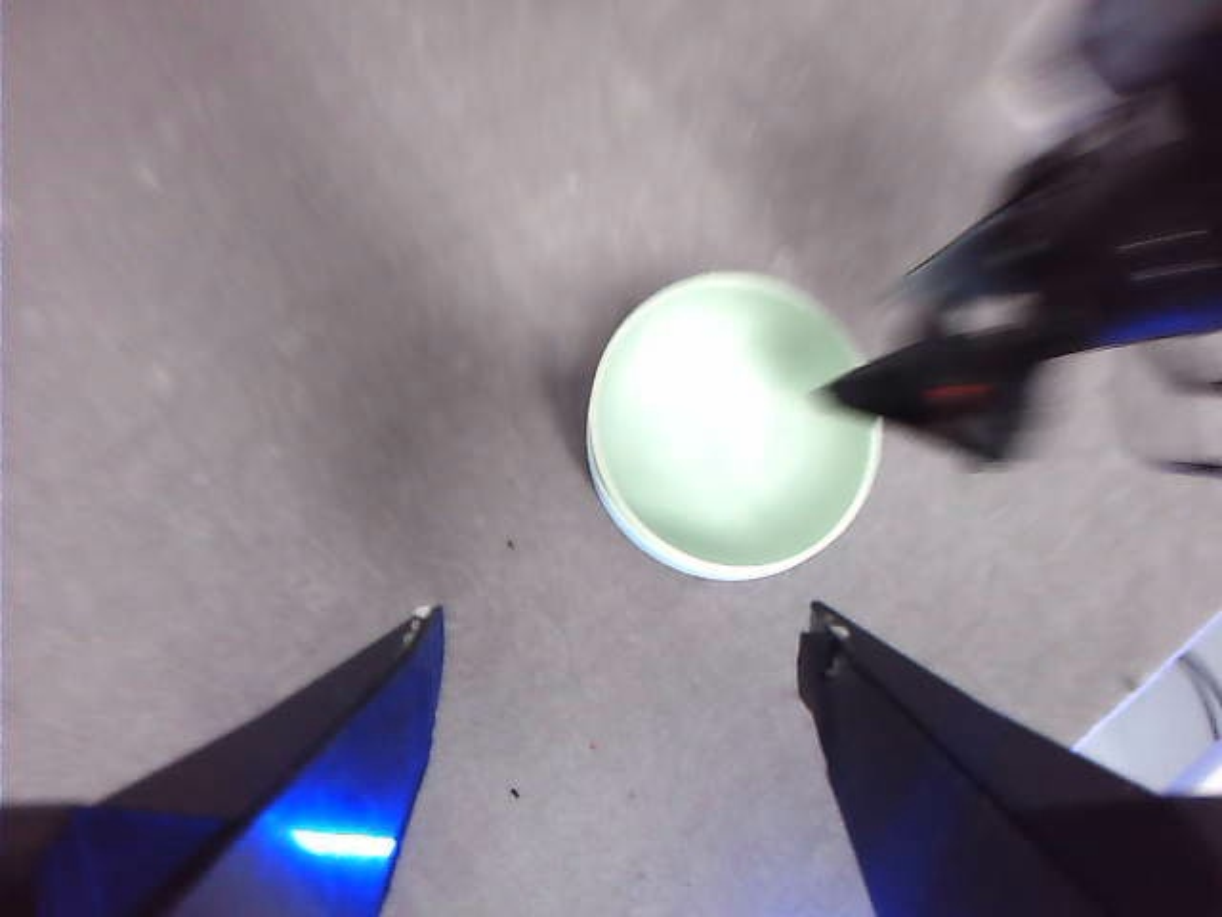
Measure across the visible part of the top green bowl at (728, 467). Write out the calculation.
Physical span ≈ 14.7 cm
Opposite edges: (684, 282), (773, 572)
Apparent span = sqrt((773 - 684)^2 + (572 - 282)^2) = 303 px
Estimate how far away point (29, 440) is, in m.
0.466
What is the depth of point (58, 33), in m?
0.538
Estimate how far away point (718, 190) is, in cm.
53.1
